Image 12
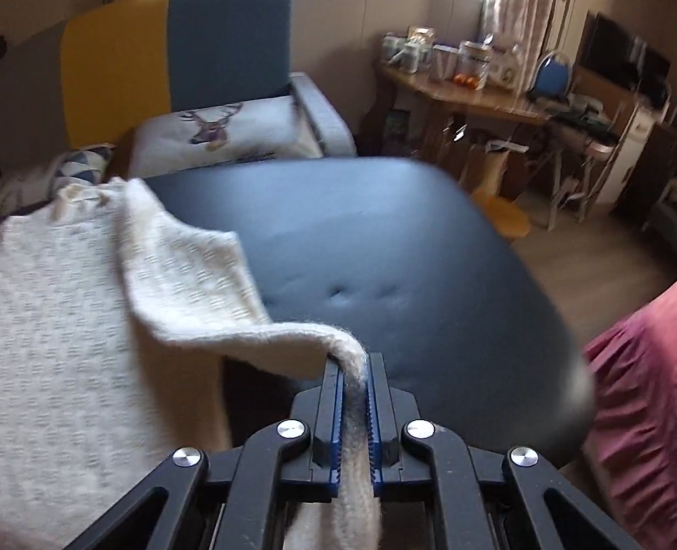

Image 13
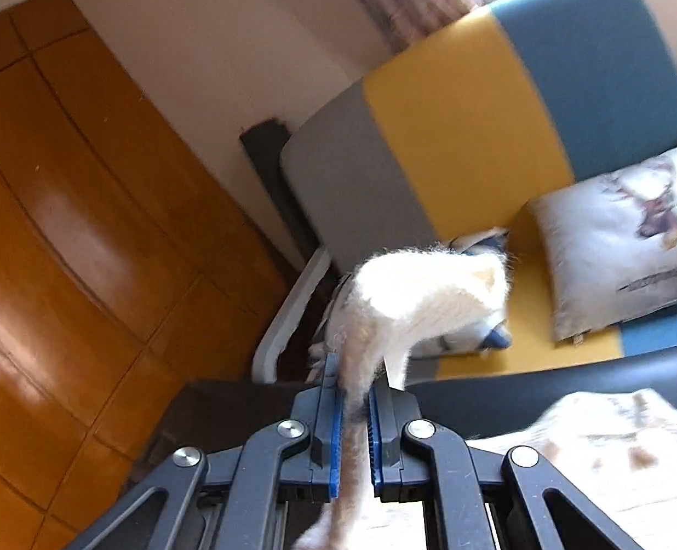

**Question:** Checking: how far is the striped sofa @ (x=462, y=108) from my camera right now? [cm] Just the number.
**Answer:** 66.5

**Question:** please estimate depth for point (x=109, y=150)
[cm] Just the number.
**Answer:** 106.9

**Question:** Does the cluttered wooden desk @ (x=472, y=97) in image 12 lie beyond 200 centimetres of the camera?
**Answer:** nope

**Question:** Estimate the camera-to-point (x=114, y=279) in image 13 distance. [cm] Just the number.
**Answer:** 102.9

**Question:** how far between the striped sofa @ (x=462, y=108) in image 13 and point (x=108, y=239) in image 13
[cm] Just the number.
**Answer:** 121.6

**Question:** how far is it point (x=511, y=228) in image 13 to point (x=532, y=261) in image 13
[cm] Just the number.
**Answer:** 9.5

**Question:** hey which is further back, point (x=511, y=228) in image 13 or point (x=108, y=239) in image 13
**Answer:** point (x=108, y=239) in image 13

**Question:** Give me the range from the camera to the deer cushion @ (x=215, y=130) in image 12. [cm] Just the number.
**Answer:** 77.7

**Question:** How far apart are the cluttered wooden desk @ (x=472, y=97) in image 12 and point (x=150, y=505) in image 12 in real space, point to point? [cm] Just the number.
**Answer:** 120.3

